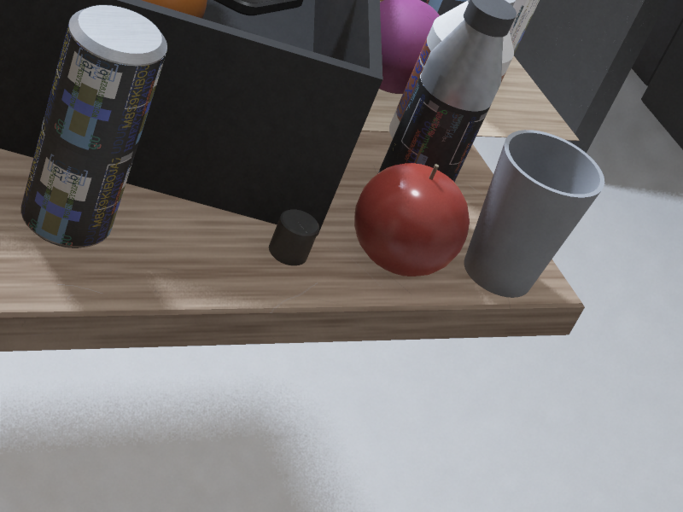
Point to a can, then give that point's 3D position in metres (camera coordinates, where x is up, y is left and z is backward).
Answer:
[92,125], at (0.070, 0.132, -0.788)

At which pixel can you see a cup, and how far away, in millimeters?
[529, 210], 901 millimeters

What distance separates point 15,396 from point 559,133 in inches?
36.93

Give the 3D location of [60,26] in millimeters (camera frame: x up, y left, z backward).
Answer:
(130, 159, -842)

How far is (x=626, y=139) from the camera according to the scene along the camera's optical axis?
113.94 inches

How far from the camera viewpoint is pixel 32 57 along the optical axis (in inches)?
33.62

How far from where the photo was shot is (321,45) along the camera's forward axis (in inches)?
42.24

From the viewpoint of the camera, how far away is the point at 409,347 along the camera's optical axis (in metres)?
2.17

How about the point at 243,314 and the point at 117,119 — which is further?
the point at 243,314

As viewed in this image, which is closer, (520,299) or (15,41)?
(15,41)

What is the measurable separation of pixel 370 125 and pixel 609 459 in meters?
1.19

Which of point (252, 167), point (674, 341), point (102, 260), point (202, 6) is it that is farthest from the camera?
point (674, 341)

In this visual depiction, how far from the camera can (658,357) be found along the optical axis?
2362 millimetres

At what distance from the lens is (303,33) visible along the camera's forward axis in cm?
112.0

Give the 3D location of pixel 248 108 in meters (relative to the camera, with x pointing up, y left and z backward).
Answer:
(0.087, 0.055, -0.875)

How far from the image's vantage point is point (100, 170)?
0.81m

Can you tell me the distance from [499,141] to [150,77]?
6.503 ft

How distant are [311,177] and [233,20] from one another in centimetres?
24.1

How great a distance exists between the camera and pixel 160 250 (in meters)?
0.87
